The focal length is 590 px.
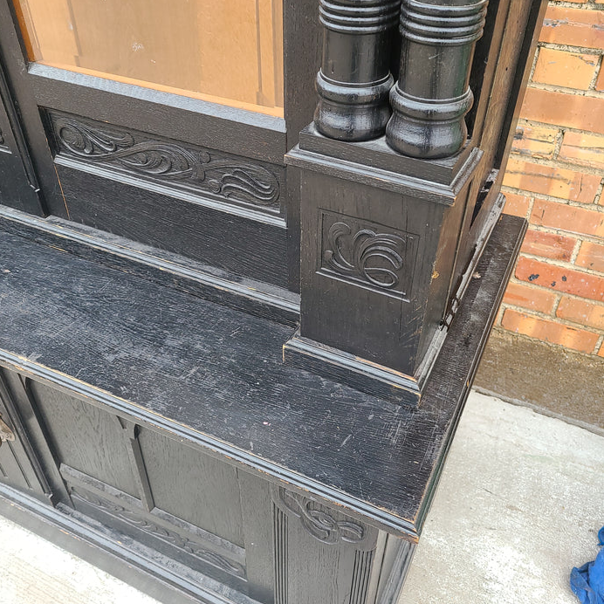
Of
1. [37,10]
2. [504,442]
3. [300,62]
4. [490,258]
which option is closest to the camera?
[300,62]

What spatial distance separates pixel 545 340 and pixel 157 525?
1.26 m

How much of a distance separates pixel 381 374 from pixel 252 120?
483 millimetres

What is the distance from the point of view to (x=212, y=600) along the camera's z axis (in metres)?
1.45

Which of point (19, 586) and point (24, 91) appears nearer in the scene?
point (24, 91)

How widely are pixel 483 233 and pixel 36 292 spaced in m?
1.02

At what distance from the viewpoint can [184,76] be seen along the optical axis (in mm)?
1041

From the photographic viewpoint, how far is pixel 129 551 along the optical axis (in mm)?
1552

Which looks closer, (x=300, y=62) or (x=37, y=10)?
(x=300, y=62)

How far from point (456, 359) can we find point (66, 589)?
123 cm

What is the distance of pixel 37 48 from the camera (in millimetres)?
1122

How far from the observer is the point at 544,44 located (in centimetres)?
143

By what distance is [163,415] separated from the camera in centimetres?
101

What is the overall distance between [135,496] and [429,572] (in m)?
0.82

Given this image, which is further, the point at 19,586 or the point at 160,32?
the point at 19,586

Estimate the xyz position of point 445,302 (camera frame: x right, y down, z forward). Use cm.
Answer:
(25, 0, 104)

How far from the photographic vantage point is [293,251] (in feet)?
3.58

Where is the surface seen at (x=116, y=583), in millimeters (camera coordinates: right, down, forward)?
(-503, 764, 1597)

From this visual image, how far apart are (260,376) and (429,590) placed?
2.98ft

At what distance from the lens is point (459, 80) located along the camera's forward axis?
0.72 m

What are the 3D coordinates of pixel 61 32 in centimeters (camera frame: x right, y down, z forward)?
(-45, -50, 110)

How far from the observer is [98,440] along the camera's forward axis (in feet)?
4.41

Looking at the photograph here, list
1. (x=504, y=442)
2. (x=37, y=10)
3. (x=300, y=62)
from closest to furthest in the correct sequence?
(x=300, y=62) < (x=37, y=10) < (x=504, y=442)
